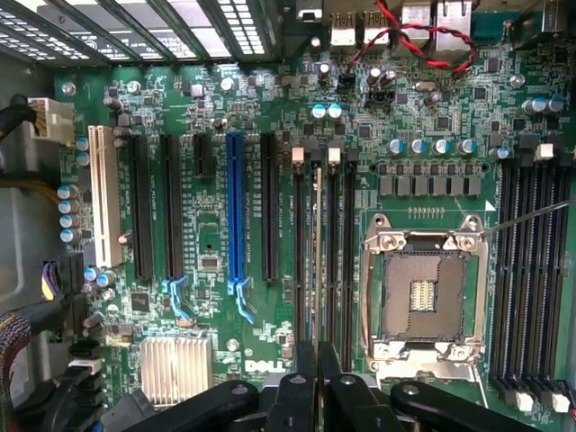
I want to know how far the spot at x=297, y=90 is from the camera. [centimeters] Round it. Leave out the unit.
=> 21
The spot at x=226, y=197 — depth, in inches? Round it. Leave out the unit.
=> 9
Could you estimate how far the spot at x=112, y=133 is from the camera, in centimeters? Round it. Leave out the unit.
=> 21
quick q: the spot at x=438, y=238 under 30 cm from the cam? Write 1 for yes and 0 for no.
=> 1
